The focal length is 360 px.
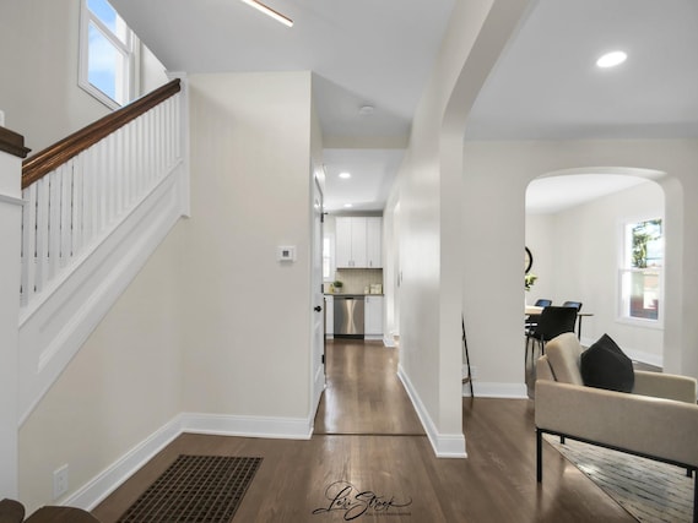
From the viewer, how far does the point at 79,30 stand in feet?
9.64

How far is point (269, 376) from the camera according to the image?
9.01 ft

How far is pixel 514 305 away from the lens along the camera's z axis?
12.6ft

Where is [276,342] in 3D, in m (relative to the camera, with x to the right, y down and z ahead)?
(-0.56, 0.62, 2.76)

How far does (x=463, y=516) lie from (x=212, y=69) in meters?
3.36

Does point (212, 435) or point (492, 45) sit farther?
point (212, 435)

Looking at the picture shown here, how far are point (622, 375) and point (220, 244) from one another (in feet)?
9.37

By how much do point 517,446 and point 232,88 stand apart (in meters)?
3.45

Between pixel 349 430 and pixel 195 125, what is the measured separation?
268 centimetres

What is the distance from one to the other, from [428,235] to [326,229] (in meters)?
5.27

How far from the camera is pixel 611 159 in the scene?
3.87 m

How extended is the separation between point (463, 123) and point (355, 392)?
275cm

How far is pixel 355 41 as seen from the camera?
95.4 inches

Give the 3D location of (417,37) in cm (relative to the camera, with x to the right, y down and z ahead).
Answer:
(45, -148, 238)

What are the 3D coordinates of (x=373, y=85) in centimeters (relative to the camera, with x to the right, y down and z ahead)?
(20, -146, 298)

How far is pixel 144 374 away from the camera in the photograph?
2303 mm

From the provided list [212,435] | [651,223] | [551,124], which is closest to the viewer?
[212,435]

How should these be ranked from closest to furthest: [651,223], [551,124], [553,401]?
[553,401] → [551,124] → [651,223]

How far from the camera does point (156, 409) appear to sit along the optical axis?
243 cm

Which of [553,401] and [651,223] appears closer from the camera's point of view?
[553,401]

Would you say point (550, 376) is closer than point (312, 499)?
No

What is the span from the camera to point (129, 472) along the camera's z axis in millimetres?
2127

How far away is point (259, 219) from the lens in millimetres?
2780
